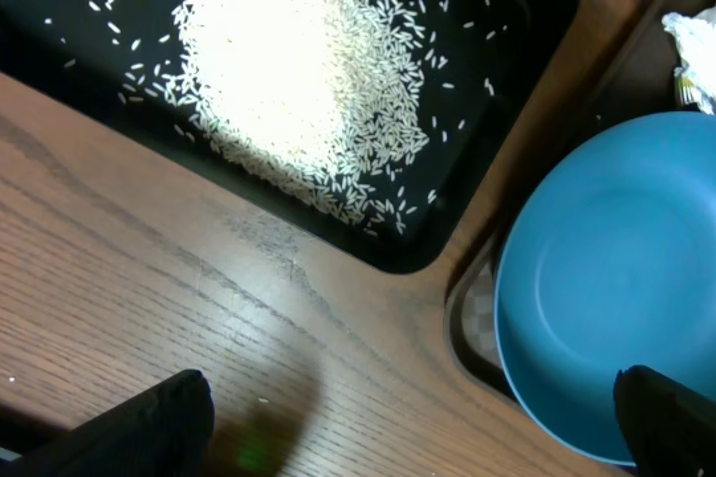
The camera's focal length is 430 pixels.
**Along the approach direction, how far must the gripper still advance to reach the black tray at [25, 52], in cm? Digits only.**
17

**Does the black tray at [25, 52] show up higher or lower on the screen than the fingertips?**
higher

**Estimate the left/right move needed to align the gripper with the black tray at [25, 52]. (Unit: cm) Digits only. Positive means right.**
-20

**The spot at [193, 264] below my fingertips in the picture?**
no

